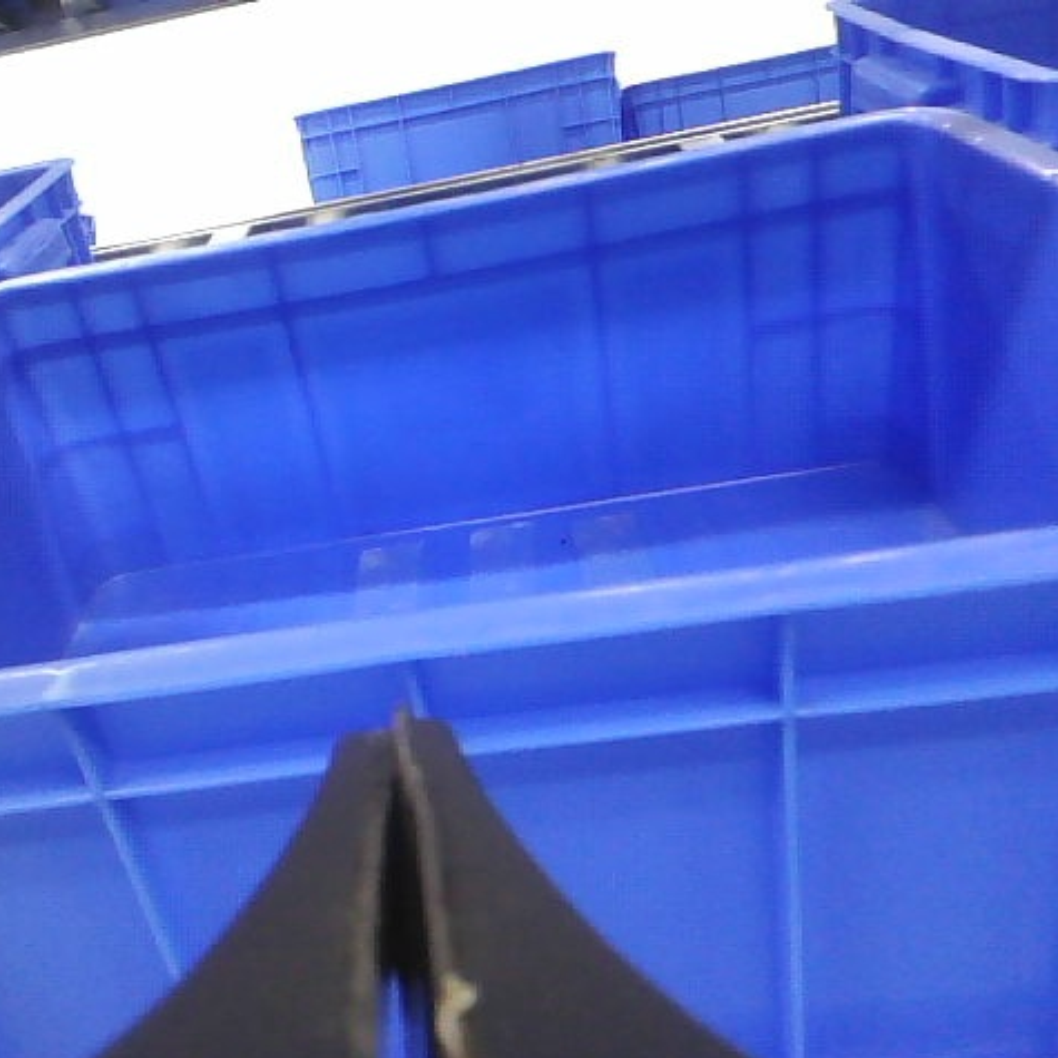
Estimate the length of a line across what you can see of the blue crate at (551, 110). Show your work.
Actual span ~ 41.9 cm
Edge pixels: (306, 160), (618, 95)
Apparent span = sqrt((618 - 306)**2 + (160 - 95)**2) = 319 px
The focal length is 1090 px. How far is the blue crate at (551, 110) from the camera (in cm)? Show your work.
Distance from the camera = focal length * actual span / apparent span = 1090 * 41.9 / 319 = 143.2 cm
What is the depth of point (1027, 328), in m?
0.377
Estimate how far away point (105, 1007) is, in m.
0.264
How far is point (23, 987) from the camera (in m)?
0.262
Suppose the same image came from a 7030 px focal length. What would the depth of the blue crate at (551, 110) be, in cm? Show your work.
Distance from the camera = focal length * actual span / apparent span = 7030 * 41.9 / 319 = 923.4 cm
